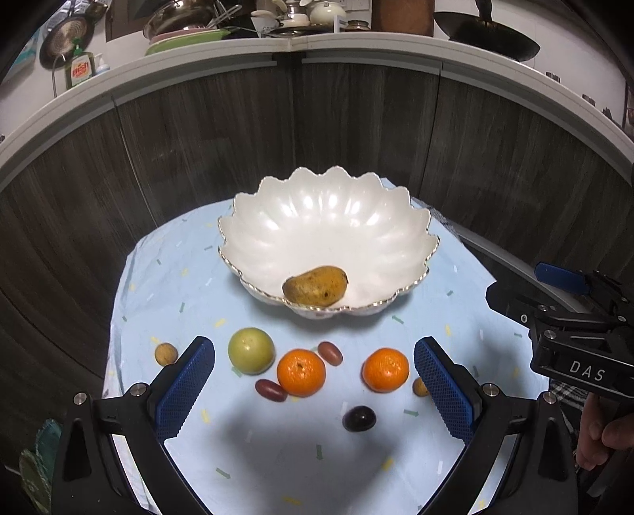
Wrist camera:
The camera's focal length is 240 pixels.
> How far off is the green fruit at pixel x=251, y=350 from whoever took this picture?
21.2 cm.
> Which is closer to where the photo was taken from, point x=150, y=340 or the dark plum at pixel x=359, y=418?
The dark plum at pixel x=359, y=418.
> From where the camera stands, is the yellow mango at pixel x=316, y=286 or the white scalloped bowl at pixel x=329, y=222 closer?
The yellow mango.
